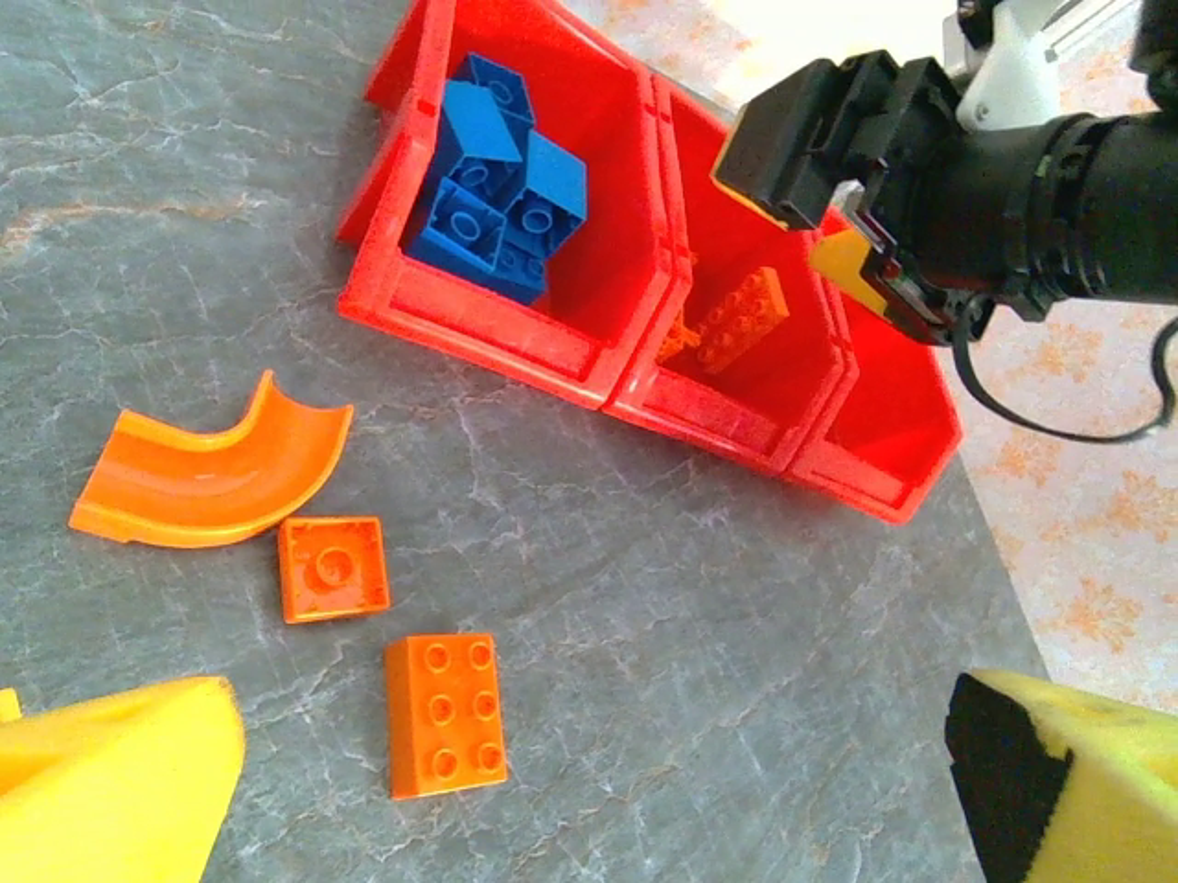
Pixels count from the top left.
What's the range from the camera to the orange brick? Reply in plain English. Looks like 22.7 cm.
How wide does the small orange square measure? Reply in plain English. My estimate is 3.3 cm.
Find the depth of the orange arch. Reply in plain English. 22.1 cm or so.
